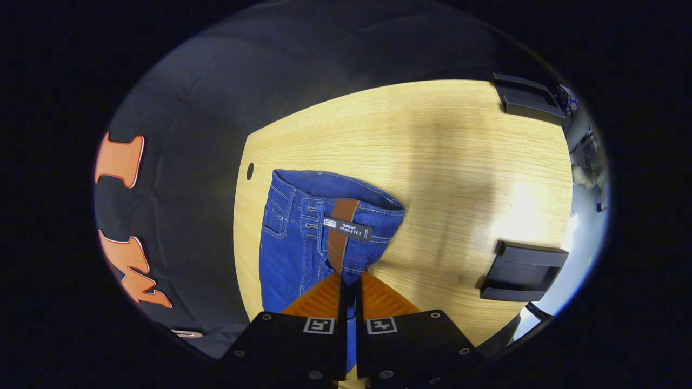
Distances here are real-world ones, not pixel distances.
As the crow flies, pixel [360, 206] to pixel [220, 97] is twenty-four inches.
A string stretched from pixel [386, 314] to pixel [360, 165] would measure seven inches.
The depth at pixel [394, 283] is six inches.
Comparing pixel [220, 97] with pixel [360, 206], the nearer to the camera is pixel [360, 206].
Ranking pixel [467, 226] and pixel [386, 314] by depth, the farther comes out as pixel [467, 226].
